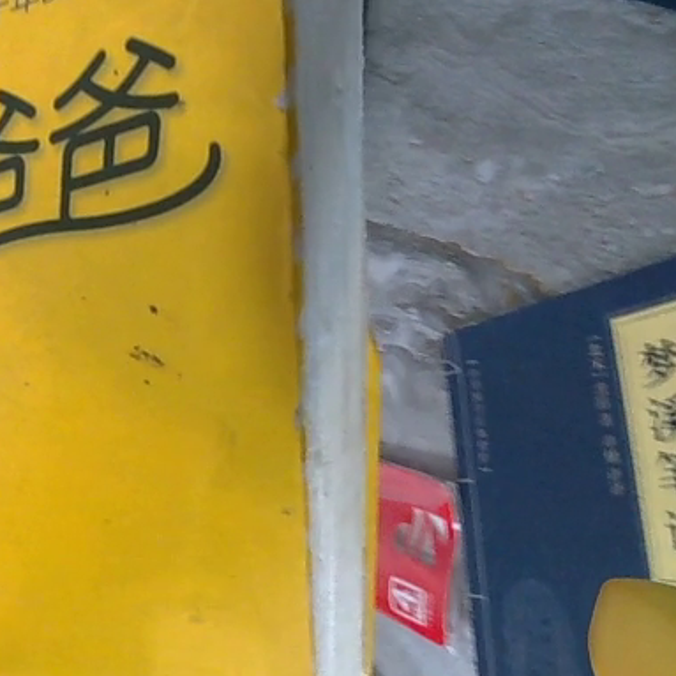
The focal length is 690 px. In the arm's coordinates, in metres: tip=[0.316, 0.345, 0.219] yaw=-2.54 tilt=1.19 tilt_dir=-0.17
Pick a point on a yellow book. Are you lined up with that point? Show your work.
Yellow book: at (23, 295)
Spot straight below the gripper: (252, 617)
Gap right in the picture ≈ 0.003 m
Gap up in the picture ≈ 0.040 m
Picture right, in the arm's axes = (cos(yaw), sin(yaw)) = (cos(-2.54), sin(-2.54)) = (-0.824, -0.566)
Picture up, in the arm's axes = (-sin(yaw), cos(yaw)) = (0.566, -0.824)
Move = gap right × picture right + gap up × picture up = 0.003 × (-0.824, -0.566) + 0.040 × (0.566, -0.824) = (0.020, -0.035) m
Target = tip + move = (0.316, 0.345) + (0.020, -0.035) = (0.336, 0.310) m
Distance to move = √(0.020² + (-0.035)²) = 0.040 m
Lined up (within 0.02 m)? 0.040 ≥ 0.02, so no
